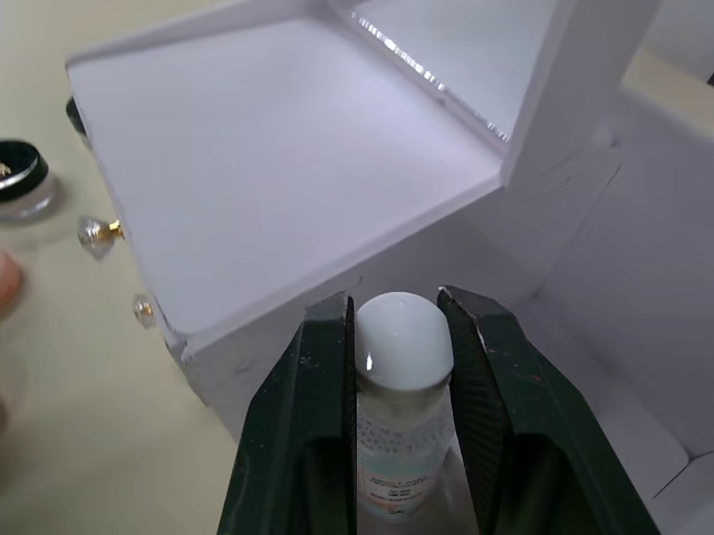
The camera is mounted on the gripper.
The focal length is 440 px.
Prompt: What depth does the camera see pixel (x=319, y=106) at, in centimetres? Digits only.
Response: 17.3

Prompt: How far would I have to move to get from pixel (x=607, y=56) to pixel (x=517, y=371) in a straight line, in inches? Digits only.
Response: 3.9

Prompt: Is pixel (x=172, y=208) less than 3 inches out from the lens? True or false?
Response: False

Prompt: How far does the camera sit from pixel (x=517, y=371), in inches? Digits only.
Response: 2.6

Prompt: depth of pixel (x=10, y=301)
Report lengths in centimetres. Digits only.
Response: 24.9

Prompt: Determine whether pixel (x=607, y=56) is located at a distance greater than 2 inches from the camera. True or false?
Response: True

